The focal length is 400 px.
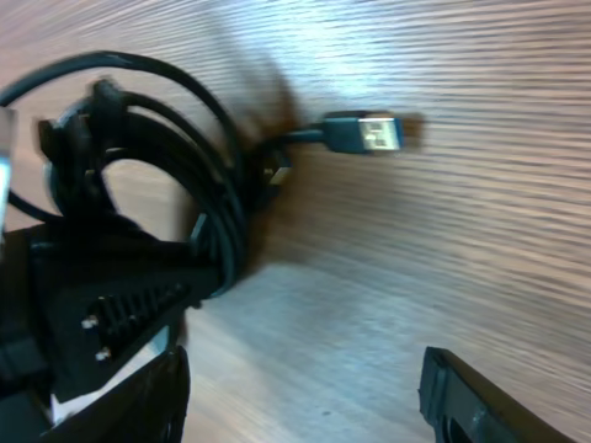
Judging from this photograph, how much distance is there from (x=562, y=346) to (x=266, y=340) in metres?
0.143

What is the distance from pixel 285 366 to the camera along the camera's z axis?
0.217 m

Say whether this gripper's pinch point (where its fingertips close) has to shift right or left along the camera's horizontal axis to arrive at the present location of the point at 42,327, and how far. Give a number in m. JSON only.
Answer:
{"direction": "left", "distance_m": 0.096}

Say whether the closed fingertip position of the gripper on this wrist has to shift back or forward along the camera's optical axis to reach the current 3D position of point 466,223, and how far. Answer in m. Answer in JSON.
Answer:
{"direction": "forward", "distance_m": 0.038}

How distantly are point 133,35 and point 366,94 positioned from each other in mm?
151

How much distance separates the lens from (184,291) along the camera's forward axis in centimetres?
19.3

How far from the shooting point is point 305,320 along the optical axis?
196 mm

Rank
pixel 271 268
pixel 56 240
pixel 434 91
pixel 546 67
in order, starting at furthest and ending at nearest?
pixel 271 268 > pixel 56 240 > pixel 434 91 > pixel 546 67

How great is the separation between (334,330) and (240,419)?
12.2cm

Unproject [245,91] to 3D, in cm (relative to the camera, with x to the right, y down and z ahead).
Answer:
(-2.2, -5.9, 18.1)

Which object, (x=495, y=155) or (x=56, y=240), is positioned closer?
(x=495, y=155)

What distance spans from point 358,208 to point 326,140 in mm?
30

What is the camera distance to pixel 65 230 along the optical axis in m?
0.177

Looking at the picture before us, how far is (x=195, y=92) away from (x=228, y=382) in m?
0.180

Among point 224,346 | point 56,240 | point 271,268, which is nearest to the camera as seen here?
point 56,240

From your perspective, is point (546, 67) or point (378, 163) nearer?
point (546, 67)

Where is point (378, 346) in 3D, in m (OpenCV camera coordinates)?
(0.036, 0.054, 0.171)

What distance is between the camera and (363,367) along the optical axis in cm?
18.0

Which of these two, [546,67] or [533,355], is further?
[533,355]

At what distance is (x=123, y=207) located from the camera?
28.4cm

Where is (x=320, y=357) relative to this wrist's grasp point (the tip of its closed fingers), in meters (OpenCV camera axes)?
(0.009, 0.033, 0.102)

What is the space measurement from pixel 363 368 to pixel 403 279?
52 mm

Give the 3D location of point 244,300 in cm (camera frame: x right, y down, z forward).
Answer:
(-2.8, 4.4, 22.4)

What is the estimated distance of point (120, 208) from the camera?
0.289 metres

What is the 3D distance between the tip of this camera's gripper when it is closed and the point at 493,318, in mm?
77

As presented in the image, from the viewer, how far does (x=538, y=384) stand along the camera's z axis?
13.1 centimetres

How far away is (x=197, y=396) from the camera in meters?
0.292
